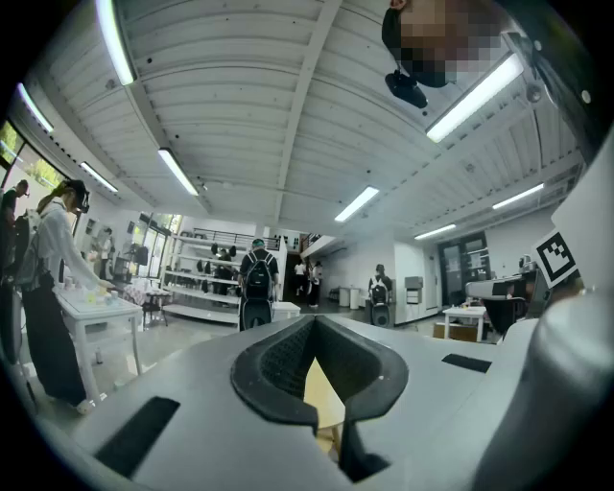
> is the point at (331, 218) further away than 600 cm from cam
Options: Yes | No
No
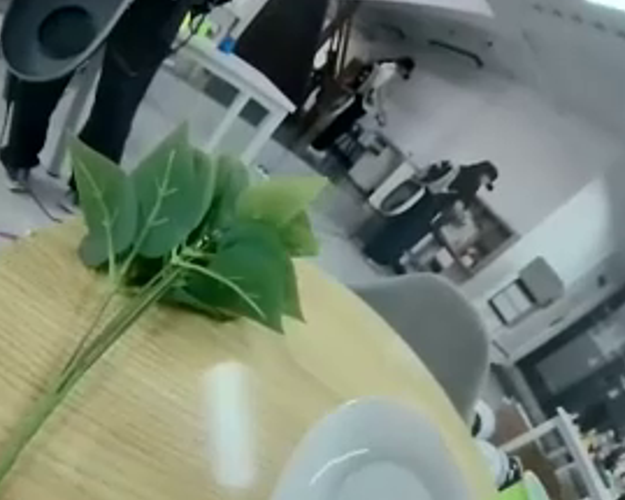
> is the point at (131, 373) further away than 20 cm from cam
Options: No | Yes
No
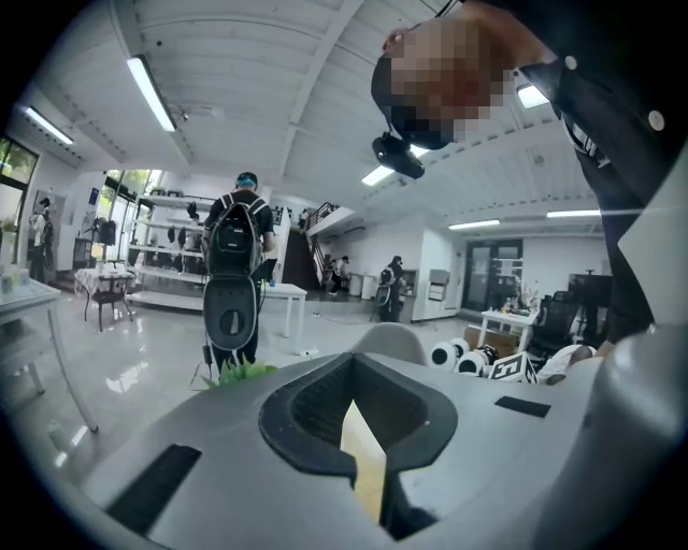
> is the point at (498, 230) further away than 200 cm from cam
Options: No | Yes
Yes
